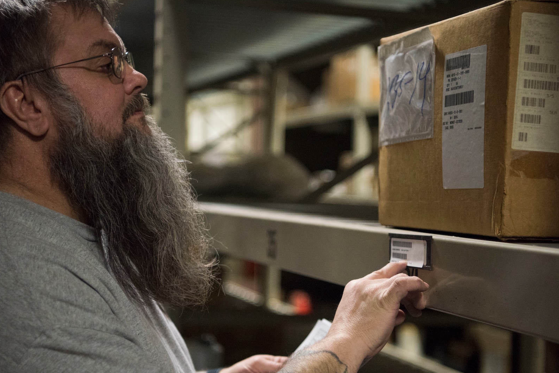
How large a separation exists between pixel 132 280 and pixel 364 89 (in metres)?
3.01

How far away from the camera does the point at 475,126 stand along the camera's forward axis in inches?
32.5

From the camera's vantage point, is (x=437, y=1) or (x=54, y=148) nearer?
(x=54, y=148)

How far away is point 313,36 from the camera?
282 centimetres

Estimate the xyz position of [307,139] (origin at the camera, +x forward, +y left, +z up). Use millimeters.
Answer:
(4900, -225, 376)

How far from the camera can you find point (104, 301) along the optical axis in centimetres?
90

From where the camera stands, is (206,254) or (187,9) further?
(187,9)

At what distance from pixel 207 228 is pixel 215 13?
112cm

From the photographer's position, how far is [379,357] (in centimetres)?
263

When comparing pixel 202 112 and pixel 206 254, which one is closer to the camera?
pixel 206 254

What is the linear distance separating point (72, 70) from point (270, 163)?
1537 millimetres

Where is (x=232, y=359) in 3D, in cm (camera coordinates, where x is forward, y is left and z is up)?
(249, 19, -71)

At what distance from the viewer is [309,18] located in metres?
2.50

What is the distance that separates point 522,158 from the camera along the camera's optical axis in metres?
0.78

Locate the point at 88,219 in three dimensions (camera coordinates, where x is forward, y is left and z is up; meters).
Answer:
(1.12, 0.35, -0.06)

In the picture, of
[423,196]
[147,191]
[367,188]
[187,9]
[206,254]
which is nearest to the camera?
[423,196]

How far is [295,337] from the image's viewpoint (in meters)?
2.61

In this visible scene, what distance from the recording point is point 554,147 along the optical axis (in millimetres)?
781

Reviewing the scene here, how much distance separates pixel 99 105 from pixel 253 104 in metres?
4.25

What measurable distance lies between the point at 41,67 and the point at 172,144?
48 centimetres

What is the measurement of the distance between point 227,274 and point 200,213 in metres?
3.90

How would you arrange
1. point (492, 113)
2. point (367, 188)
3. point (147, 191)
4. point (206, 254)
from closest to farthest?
point (492, 113) < point (147, 191) < point (206, 254) < point (367, 188)

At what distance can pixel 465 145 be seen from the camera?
2.77ft
